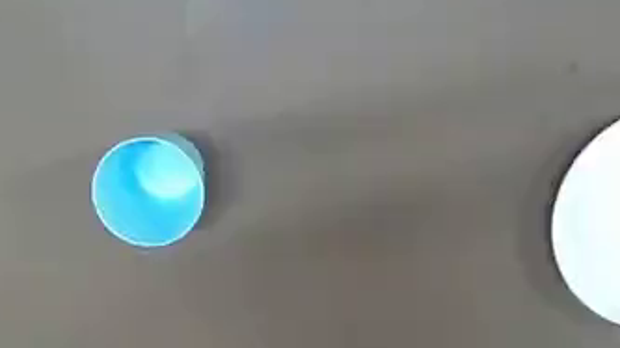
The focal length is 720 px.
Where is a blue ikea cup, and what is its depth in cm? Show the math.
Location: (149, 179)
Edges: (148, 136), (148, 246)
Size in the image = 246 − 136 = 110 px
Real size ≈ 8.4 cm
Distance = focal length × real size ÷ size in the image = 720 × 8.4 ÷ 110 = 55.0 cm
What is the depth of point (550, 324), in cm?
59.4
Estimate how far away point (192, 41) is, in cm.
54.5
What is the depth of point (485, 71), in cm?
54.7
